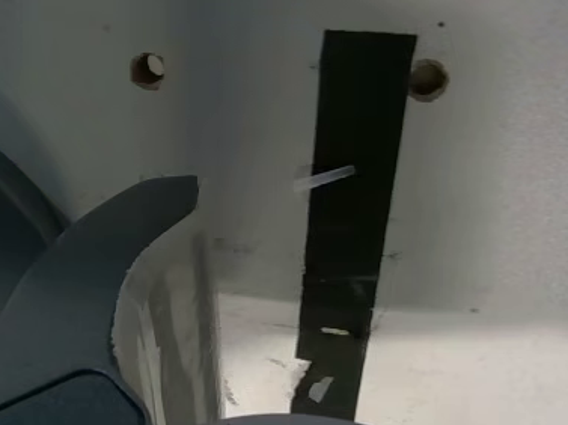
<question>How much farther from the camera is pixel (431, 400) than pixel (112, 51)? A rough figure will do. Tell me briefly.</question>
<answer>The camera's distance to pixel (431, 400) is greater than its distance to pixel (112, 51) by 0.04 m.</answer>
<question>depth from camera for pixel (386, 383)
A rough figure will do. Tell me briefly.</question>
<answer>The distance between the lens and pixel (386, 383) is 0.18 m.</answer>
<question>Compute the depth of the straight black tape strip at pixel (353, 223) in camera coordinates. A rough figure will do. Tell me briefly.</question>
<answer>From the lens, the straight black tape strip at pixel (353, 223) is about 0.16 m away.</answer>
